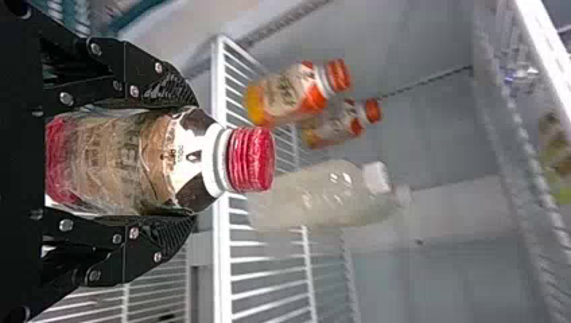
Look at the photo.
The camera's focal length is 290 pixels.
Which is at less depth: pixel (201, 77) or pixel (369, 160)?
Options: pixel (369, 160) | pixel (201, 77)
pixel (201, 77)
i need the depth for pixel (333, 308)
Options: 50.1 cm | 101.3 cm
50.1 cm
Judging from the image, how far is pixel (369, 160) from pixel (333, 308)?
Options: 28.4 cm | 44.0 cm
28.4 cm
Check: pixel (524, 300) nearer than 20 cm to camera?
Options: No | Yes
No
